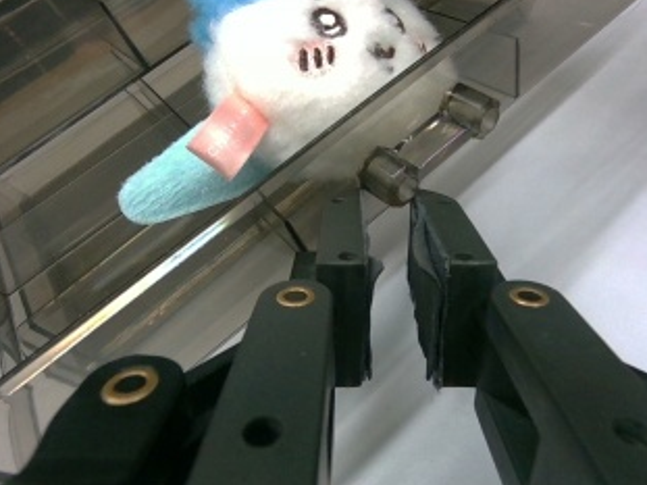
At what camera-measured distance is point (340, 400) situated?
12.5cm

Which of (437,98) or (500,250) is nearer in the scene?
(437,98)

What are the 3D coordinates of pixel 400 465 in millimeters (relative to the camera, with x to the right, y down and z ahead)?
(19, 55, 110)

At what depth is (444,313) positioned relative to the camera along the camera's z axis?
72mm

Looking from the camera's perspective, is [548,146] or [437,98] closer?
[437,98]

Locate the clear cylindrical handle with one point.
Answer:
(433, 142)

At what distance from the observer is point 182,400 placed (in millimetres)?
54

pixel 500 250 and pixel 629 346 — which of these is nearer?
pixel 629 346

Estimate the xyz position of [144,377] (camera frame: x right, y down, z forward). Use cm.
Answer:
(-2.1, 1.6, 5.5)

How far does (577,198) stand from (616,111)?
1.70 inches

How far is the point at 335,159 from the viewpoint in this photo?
9.5cm

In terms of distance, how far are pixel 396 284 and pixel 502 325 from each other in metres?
0.079

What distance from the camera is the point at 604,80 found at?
0.534 ft

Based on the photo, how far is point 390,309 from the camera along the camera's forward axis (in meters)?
0.136

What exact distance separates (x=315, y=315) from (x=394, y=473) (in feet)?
0.228

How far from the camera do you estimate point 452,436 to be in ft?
0.359

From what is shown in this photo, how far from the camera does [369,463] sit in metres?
0.113

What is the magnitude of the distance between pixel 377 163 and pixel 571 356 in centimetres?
5.7
